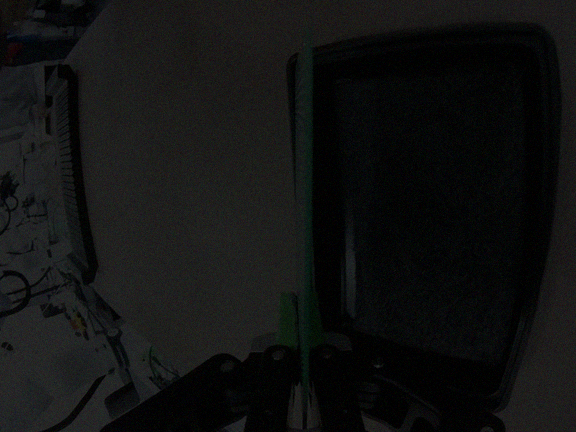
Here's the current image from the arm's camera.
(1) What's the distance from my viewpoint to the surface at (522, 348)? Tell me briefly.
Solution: 12.1 cm or so.
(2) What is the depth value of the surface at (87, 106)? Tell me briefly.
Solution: That's 49.6 cm.
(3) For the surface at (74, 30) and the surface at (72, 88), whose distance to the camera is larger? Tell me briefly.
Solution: The more distant is the surface at (74, 30).
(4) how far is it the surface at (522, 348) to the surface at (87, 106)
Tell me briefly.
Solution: roughly 67.7 cm
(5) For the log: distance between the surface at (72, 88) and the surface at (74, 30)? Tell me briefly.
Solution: Best guess: 364.8 cm.
